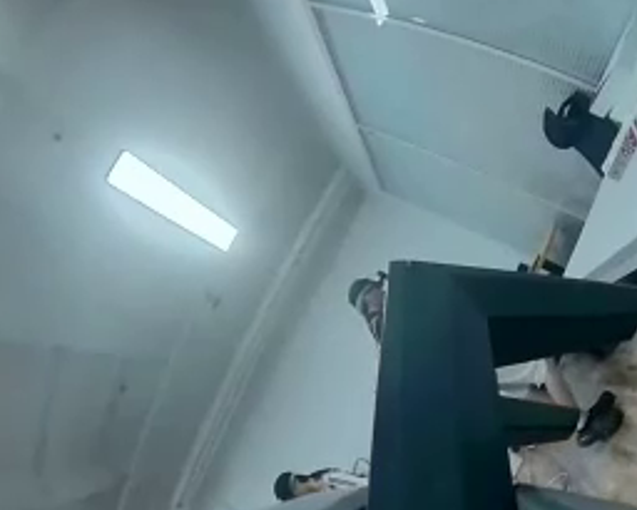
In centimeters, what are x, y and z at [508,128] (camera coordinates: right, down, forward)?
(101.5, -74.9, 189.9)

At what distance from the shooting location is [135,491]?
10.500 feet

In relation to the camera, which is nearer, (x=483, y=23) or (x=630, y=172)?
(x=630, y=172)

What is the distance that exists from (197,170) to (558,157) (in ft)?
7.89

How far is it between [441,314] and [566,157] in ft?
7.21

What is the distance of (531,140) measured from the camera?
1.86 metres

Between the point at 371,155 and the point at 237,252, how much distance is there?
1436 mm

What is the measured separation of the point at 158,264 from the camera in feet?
9.55

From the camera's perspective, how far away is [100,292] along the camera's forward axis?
2661mm

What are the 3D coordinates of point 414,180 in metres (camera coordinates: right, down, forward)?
(0.832, -0.688, 3.331)

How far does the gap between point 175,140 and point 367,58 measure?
135.6 centimetres

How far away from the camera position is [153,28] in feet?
7.18

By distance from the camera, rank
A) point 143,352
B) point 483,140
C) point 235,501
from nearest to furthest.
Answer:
point 483,140, point 143,352, point 235,501

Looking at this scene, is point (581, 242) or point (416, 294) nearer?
point (416, 294)

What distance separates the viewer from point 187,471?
137.43 inches

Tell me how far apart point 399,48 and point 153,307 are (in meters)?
2.48

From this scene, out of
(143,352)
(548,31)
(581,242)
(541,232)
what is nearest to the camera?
(581,242)

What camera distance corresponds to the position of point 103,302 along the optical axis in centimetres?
269.2

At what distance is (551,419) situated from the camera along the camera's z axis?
15.6cm

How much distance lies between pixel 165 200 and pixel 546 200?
8.097 feet

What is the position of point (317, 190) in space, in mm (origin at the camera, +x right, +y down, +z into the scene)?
(-22, -626, 3765)

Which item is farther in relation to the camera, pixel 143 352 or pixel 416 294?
pixel 143 352

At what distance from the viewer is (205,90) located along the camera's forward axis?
2.62 metres
